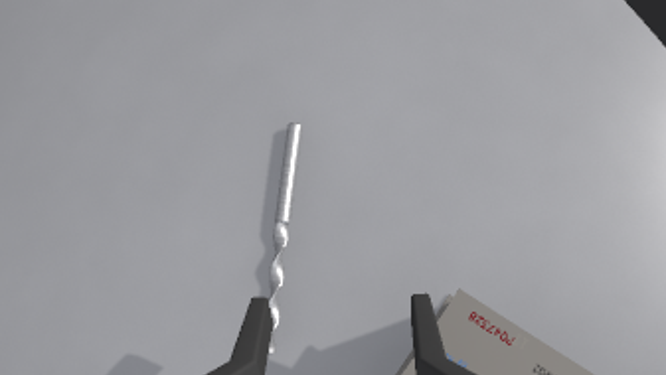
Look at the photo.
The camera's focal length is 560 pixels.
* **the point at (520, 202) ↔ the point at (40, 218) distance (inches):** 6.7
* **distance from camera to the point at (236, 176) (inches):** 7.3
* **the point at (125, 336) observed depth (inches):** 7.0
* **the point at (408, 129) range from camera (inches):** 7.2
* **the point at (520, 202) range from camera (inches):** 6.8
